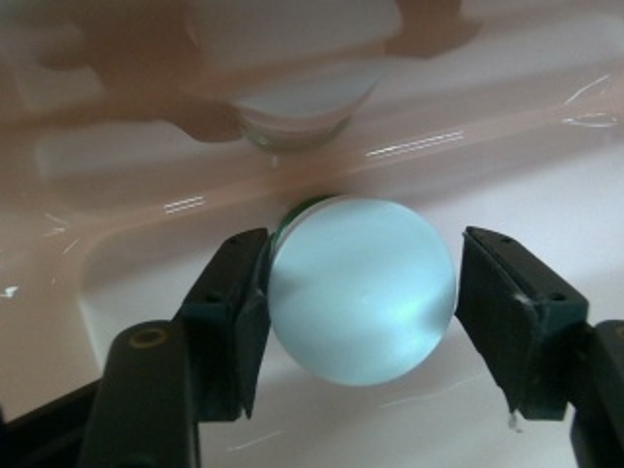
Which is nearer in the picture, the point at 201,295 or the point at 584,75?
the point at 201,295

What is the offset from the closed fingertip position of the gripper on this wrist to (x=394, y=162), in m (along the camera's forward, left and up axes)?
(0.028, -0.015, 0.031)

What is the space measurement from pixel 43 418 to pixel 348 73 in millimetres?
117

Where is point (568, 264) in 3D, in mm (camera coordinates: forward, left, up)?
(151, -94, -11)

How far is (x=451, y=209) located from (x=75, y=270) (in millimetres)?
124

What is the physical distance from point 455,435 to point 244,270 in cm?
11.7

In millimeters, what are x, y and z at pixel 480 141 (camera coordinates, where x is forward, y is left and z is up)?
(143, -58, 32)

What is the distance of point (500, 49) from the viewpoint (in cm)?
13.7

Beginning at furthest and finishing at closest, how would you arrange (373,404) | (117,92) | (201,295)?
1. (373,404)
2. (117,92)
3. (201,295)

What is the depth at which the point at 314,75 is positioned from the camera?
13.3 cm

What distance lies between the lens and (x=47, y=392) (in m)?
0.137

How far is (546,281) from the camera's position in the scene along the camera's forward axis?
0.244 ft

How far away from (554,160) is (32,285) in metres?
0.178

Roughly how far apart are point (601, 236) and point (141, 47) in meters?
0.169

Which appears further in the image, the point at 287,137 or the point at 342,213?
the point at 287,137

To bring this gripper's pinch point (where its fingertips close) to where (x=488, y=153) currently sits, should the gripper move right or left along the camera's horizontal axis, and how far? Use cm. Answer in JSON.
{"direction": "right", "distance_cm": 4.8}

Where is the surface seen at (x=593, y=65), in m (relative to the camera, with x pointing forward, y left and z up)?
(0.141, -0.097, 0.058)

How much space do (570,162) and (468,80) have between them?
0.159 feet

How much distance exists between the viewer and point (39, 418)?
0.062 metres

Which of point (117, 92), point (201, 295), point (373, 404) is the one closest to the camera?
point (201, 295)

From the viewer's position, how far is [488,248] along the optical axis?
0.088 m

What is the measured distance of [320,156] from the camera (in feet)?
0.452

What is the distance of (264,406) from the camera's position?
5.73 inches

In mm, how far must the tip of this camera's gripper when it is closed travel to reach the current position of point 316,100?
55

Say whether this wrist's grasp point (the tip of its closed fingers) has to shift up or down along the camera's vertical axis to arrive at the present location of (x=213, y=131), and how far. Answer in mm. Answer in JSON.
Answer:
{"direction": "up", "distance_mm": 39}

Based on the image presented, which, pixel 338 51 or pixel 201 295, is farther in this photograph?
pixel 338 51

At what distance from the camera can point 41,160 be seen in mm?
129
